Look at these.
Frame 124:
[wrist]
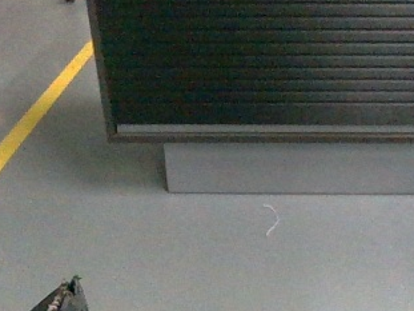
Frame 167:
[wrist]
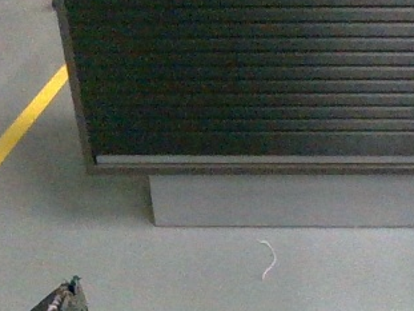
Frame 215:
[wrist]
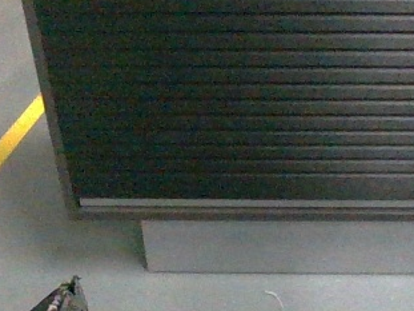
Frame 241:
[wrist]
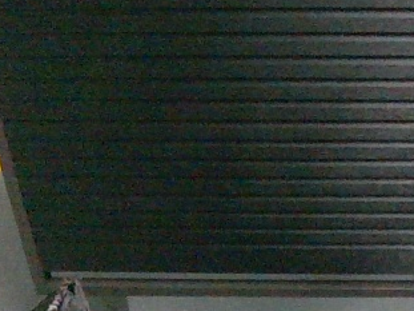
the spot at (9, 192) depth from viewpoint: 62 centimeters
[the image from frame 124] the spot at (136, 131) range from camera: 101 centimeters
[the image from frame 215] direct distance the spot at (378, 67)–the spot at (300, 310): 40 centimeters
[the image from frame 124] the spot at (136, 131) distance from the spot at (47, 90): 74 centimeters
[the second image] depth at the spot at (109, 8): 79 centimeters
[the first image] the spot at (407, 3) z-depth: 85 centimeters
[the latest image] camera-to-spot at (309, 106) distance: 53 centimeters
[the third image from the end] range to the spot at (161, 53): 81 centimeters
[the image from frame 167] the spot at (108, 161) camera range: 92 centimeters
